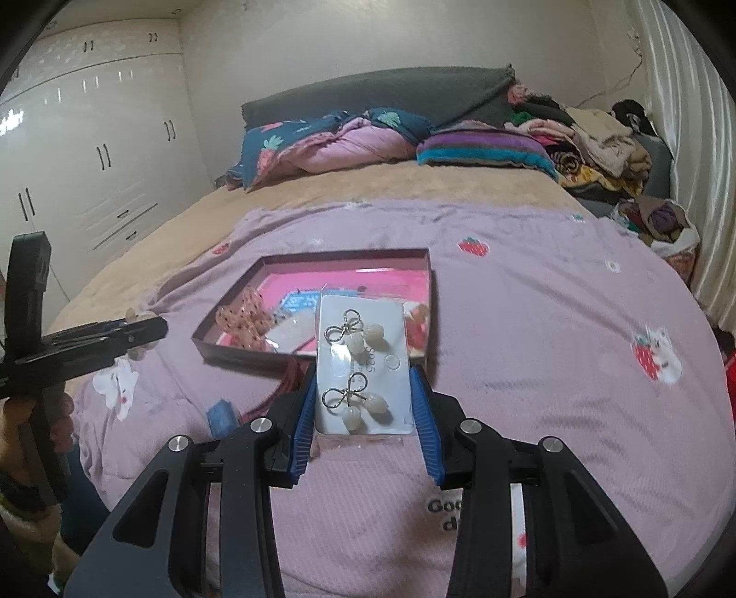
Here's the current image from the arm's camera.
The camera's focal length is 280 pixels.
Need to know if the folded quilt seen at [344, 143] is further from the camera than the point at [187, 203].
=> No.
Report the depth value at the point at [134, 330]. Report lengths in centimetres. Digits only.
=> 16
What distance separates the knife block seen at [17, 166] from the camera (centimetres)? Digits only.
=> Not found.
